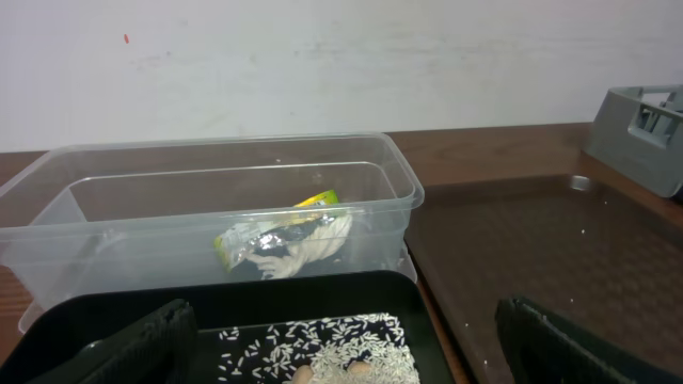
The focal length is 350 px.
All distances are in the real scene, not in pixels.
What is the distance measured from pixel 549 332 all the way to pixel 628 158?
0.561 metres

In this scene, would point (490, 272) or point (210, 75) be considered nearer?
point (490, 272)

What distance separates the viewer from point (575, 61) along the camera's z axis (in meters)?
0.614

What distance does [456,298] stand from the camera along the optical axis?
0.299 metres

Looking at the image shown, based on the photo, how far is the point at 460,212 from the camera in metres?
0.407

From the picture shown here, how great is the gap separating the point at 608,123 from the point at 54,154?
69.0cm

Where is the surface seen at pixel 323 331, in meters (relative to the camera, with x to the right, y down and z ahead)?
(-0.016, 0.108, 0.270)

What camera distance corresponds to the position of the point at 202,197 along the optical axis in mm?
359

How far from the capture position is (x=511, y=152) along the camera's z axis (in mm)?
563

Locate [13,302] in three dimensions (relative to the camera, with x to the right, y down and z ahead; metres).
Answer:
(-0.281, 0.093, 0.292)

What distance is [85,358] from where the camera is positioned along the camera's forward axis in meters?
0.065

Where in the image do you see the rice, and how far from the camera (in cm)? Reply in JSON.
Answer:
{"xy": [342, 347], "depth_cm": 25.8}

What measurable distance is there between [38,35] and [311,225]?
19.83 inches

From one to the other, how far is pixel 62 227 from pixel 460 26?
1.875 feet

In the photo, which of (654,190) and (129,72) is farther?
(129,72)

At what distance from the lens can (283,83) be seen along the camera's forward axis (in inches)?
21.63

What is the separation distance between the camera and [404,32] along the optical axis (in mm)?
541

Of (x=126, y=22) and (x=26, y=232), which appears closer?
(x=26, y=232)
